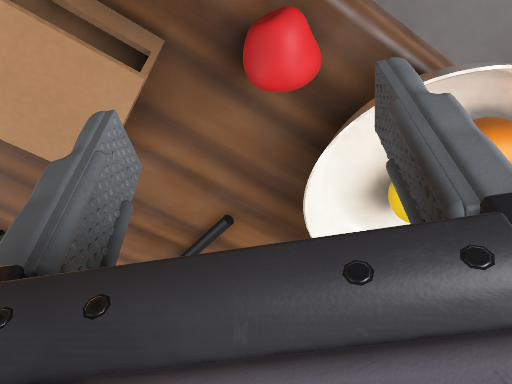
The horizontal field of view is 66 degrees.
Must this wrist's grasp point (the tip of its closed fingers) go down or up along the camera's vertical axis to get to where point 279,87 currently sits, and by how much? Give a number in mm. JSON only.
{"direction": "up", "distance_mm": 37}

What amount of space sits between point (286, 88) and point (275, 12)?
46 millimetres

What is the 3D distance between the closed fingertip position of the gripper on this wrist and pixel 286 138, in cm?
17.9

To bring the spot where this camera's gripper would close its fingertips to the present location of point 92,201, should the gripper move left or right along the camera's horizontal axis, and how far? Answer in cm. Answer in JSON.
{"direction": "left", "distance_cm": 4.6}

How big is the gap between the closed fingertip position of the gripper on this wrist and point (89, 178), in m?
0.062

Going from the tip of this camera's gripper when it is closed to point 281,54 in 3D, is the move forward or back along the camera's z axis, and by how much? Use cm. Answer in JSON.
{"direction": "forward", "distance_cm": 8.2}

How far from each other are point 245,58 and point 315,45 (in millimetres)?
44

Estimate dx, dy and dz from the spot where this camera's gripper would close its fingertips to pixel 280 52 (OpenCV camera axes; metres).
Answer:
(0.017, -0.054, 0.081)

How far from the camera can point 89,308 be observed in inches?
2.59

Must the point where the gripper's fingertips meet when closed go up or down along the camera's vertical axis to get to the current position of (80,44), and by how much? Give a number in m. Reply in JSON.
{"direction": "up", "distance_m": 0.056}

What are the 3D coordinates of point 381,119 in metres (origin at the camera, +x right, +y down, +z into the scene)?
(0.044, -0.025, 0.138)

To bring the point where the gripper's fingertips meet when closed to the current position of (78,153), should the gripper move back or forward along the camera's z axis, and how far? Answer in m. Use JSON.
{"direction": "back", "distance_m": 0.026}

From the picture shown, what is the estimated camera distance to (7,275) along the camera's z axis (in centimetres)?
8.8

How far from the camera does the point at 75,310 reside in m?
0.066

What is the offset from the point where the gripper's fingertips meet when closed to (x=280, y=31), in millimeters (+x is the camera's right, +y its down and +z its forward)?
(17, -65, 78)

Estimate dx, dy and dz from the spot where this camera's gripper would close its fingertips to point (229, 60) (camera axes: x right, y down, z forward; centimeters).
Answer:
(-1.6, -6.6, 13.2)

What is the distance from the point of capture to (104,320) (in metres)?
0.064

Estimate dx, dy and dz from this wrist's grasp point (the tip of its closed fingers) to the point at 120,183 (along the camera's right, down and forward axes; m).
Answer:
(-0.045, 0.025, -0.010)

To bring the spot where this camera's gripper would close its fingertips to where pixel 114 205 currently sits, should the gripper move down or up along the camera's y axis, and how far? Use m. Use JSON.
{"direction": "down", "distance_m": 0.032}

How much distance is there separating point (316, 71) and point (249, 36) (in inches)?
1.87
